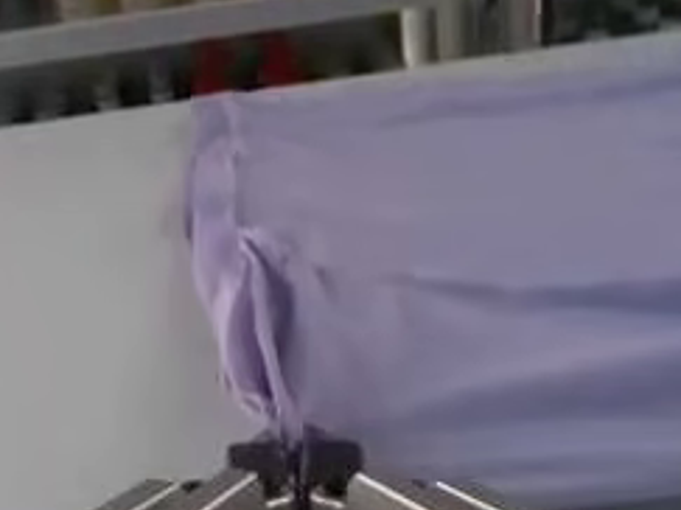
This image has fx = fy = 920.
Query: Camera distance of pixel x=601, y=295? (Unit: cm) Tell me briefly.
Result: Relative to the camera, pixel x=601, y=295 sits at a depth of 31.9 cm.
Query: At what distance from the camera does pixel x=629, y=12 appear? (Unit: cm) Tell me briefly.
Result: Pixel x=629, y=12 lies at roughly 126.5 cm from the camera.
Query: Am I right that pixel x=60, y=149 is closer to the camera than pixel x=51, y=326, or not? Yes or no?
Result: no
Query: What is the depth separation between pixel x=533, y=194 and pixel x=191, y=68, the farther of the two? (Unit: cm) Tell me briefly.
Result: Relative to the camera, pixel x=191, y=68 is deeper than pixel x=533, y=194 by 81.8 cm.
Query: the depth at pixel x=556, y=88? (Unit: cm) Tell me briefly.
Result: Pixel x=556, y=88 appears at a camera distance of 46.2 cm.
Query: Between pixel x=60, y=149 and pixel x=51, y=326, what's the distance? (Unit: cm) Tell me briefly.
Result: Straight-line distance, pixel x=60, y=149 to pixel x=51, y=326: 16.5 cm.
